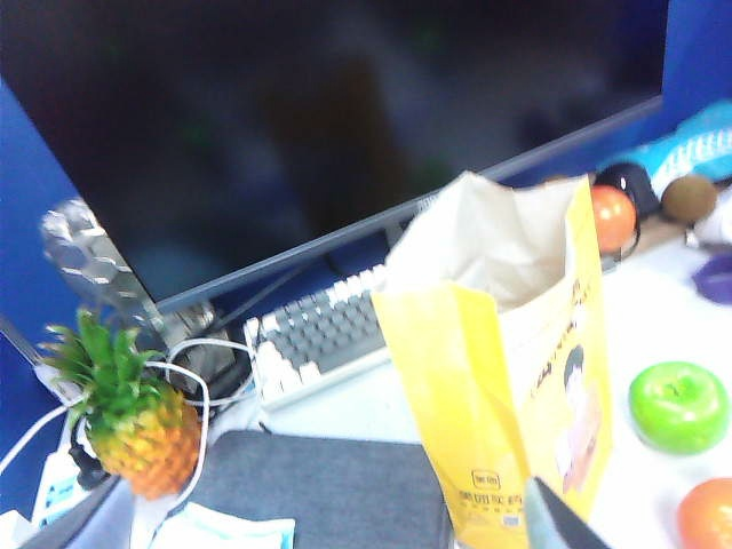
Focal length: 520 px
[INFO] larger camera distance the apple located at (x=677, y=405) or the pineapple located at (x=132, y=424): The pineapple.
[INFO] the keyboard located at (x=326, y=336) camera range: 645 millimetres.
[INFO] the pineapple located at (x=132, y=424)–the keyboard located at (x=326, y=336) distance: 233 millimetres.
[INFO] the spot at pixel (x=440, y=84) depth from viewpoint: 508 millimetres.
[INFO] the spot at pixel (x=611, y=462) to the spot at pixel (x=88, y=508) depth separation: 393 millimetres.
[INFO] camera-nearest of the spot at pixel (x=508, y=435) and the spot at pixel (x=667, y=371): The spot at pixel (x=508, y=435).
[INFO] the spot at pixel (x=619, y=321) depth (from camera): 599 millimetres.
